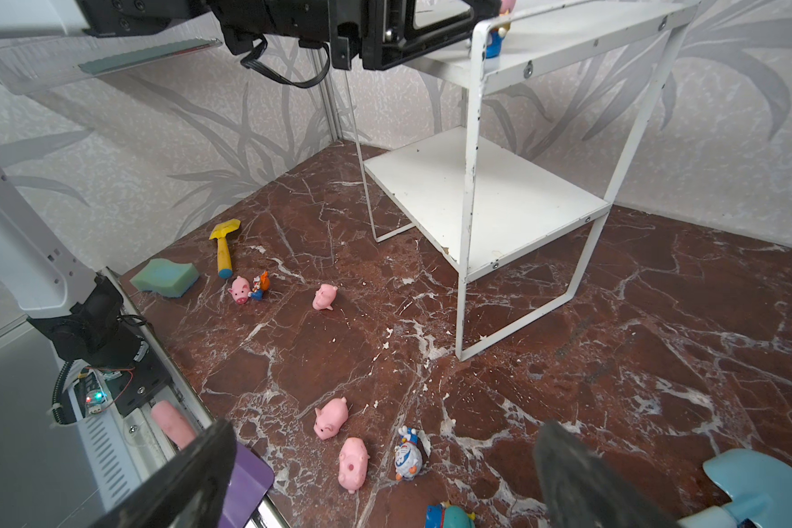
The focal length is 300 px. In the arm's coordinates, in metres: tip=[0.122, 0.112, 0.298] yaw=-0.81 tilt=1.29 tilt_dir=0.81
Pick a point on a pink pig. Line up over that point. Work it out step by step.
Pink pig: pixel (354, 457)
Where the gripper would land: below the picture
Offset right in the picture ≈ -0.070 m
Offset up in the picture ≈ 0.073 m
Picture right, in the arm's axes = (cos(yaw), sin(yaw)) = (cos(-0.81), sin(-0.81)) = (0.689, -0.724)
Picture up, in the arm's axes = (-sin(yaw), cos(yaw)) = (0.724, 0.689)
Move = offset right * picture right + offset up * picture up = -0.070 * (0.689, -0.724) + 0.073 * (0.724, 0.689) = (0.005, 0.101) m
Target = tip + move = (0.122, 0.112) + (0.005, 0.101) = (0.127, 0.213) m
Length of the move = sqrt(0.005^2 + 0.101^2) = 0.101 m
Lined up to begin with (within 0.02 m)? 0.101 >= 0.02, so no
